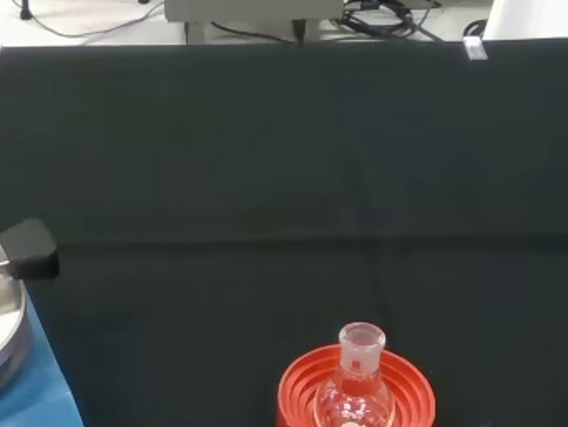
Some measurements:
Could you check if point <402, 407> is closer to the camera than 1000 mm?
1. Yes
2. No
1
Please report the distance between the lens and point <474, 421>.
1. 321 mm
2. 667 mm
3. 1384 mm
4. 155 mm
2
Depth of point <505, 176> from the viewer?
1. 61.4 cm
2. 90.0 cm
2
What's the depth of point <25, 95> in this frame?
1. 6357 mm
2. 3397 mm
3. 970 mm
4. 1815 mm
3
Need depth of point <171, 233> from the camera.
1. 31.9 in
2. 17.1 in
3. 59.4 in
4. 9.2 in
1
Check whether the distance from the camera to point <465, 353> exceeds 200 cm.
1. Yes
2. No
2
